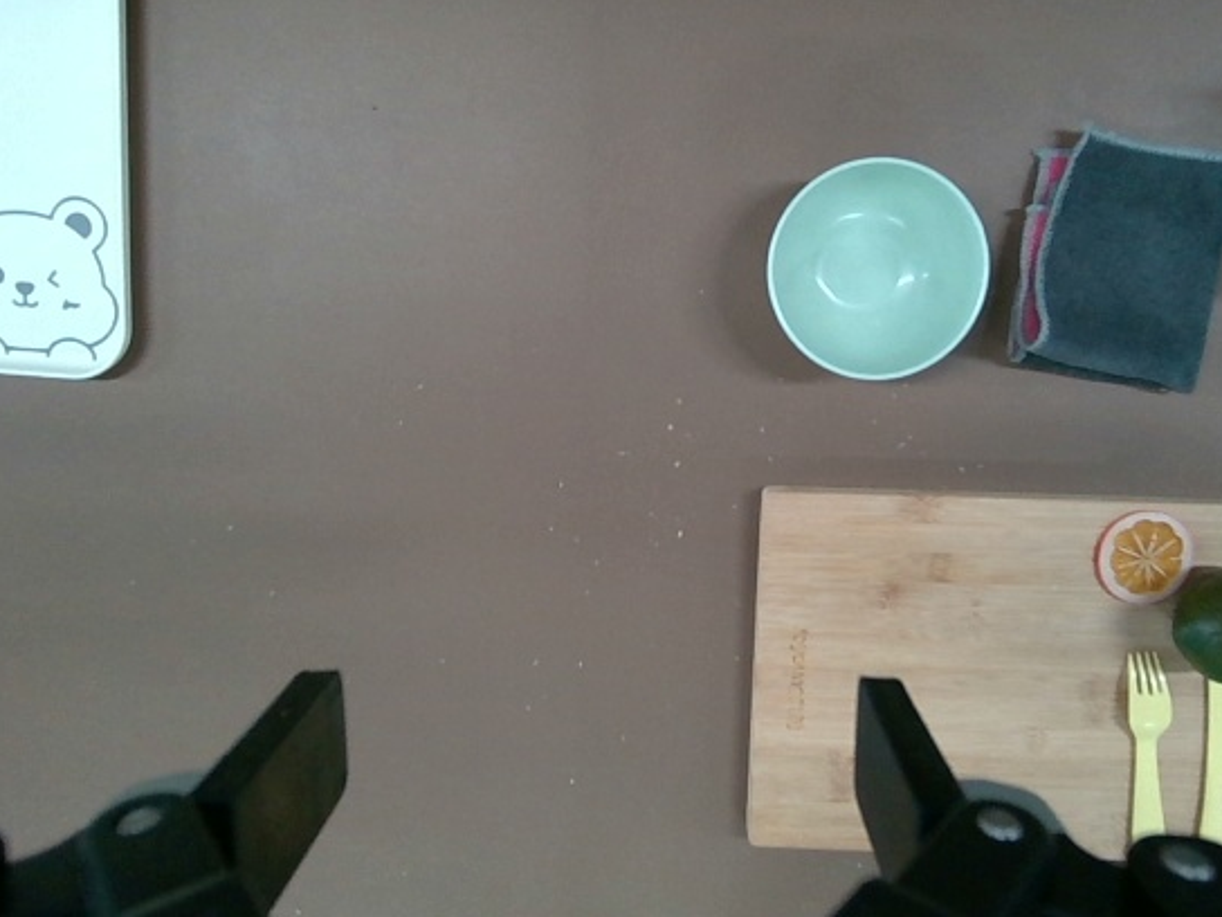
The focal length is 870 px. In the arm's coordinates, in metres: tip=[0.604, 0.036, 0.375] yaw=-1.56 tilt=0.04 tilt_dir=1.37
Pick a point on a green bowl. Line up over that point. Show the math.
Green bowl: at (877, 270)
Going straight down, the gripper lands at: (666, 412)
Gap right in the image ≈ 0.125 m
Gap up in the image ≈ 0.085 m
Image right, in the arm's axes = (cos(yaw), sin(yaw)) = (cos(-1.56), sin(-1.56)) = (0.011, -1.000)
Image up, in the arm's axes = (-sin(yaw), cos(yaw)) = (1.000, 0.011)
Move = gap right * image right + gap up * image up = 0.125 * (0.011, -1.000) + 0.085 * (1.000, 0.011) = (0.086, -0.124) m
Target = tip + move = (0.604, 0.036) + (0.086, -0.124) = (0.690, -0.088) m
Length of the move = sqrt(0.086^2 + (-0.124)^2) = 0.151 m
Lined up before the move (within 0.02 m)? 0.151 >= 0.02, so no
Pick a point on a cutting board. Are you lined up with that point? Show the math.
Cutting board: at (967, 596)
Going straight down, the gripper lands at: (666, 412)
Gap right in the image ≈ 0.184 m
Gap up in the image ≈ -0.115 m
Image right, in the arm's axes = (cos(yaw), sin(yaw)) = (cos(-1.56), sin(-1.56)) = (0.011, -1.000)
Image up, in the arm's axes = (-sin(yaw), cos(yaw)) = (1.000, 0.011)
Move = gap right * image right + gap up * image up = 0.184 * (0.011, -1.000) + (-0.115) * (1.000, 0.011) = (-0.113, -0.185) m
Target = tip + move = (0.604, 0.036) + (-0.113, -0.185) = (0.491, -0.149) m
Length of the move = sqrt((-0.113)^2 + (-0.185)^2) = 0.217 m
Lined up (within 0.02 m)? 0.217 >= 0.02, so no
